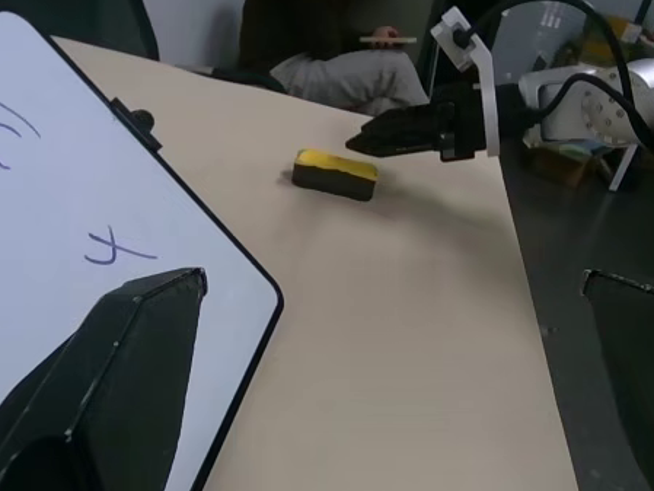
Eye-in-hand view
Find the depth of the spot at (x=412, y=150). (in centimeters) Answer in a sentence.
The camera is 47.5 centimeters from the spot at (x=412, y=150).

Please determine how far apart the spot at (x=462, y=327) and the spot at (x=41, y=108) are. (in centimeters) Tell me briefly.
~25.1 centimeters

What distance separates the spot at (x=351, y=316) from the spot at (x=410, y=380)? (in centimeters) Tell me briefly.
Close to 5.5 centimeters.

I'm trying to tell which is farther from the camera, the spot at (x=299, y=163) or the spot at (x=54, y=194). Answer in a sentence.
The spot at (x=299, y=163) is farther.

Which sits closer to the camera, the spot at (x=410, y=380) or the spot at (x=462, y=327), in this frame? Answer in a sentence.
The spot at (x=410, y=380) sits closer.

